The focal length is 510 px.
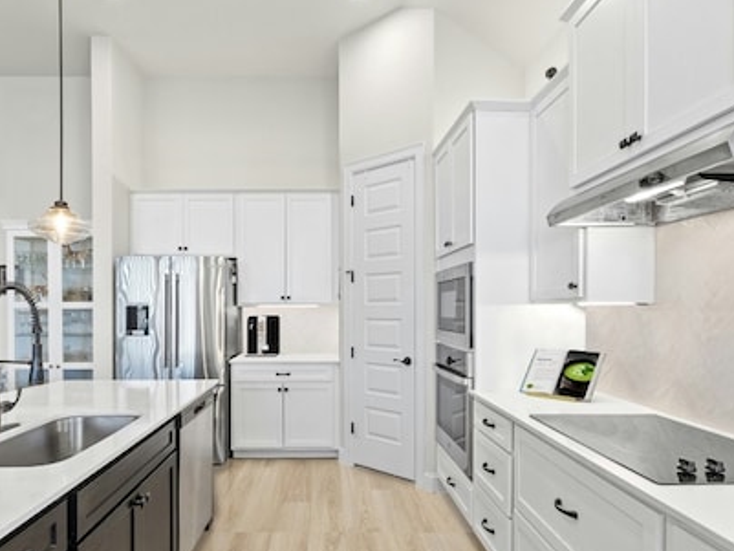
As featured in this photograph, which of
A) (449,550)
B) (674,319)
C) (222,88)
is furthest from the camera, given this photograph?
(222,88)

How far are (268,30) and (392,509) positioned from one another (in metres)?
3.78

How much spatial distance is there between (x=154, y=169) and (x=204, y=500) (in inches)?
136

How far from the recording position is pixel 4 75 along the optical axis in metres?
4.83

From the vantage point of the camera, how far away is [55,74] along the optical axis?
16.0ft

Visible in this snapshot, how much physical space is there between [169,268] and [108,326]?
2.32 ft

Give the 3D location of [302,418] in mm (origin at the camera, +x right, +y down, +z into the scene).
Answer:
(-571, 1255, 4367)

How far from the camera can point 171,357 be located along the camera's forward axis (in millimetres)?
4091

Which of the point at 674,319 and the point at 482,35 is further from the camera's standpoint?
the point at 482,35

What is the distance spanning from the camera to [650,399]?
91.9 inches

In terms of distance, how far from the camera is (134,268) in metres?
4.13

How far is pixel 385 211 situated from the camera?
159 inches

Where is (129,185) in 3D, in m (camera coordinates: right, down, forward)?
(-2.14, -0.79, 4.50)

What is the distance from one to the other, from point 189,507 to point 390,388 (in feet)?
6.01

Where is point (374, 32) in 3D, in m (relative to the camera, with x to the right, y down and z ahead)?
(0.04, -1.91, 4.21)

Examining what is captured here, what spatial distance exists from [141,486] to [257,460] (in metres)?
2.65

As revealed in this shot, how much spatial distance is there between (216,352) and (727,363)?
11.2 ft

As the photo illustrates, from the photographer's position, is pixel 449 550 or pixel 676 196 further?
pixel 449 550

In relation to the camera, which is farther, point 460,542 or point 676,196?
point 460,542

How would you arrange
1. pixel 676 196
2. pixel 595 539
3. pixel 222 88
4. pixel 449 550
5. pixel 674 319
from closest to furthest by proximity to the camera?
pixel 595 539, pixel 676 196, pixel 674 319, pixel 449 550, pixel 222 88

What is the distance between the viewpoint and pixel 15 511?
104 cm

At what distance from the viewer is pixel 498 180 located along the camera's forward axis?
2.95m

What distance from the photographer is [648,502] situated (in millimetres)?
1283
